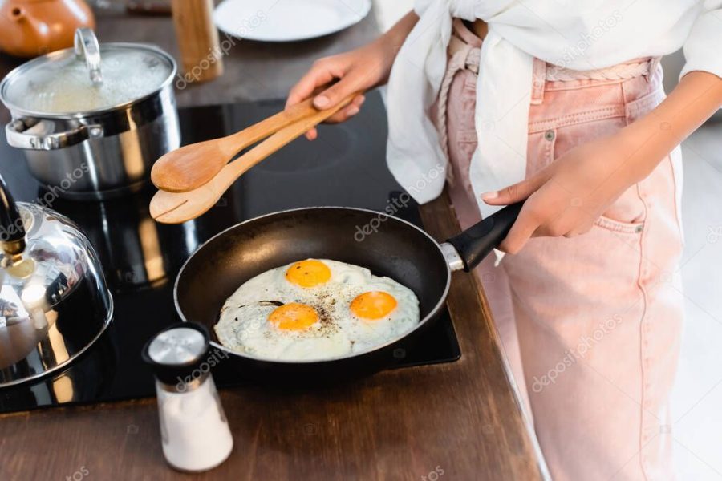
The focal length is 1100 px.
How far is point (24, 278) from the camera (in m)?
0.913
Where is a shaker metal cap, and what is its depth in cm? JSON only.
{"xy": [176, 350], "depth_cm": 82.0}
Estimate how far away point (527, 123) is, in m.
1.072
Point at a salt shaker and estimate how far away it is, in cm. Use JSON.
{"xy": [188, 398], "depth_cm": 83.5}
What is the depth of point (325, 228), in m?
1.077
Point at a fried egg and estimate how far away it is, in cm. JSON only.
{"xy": [316, 312], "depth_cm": 98.5}
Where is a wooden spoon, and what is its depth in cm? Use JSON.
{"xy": [230, 173], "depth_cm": 104.1}
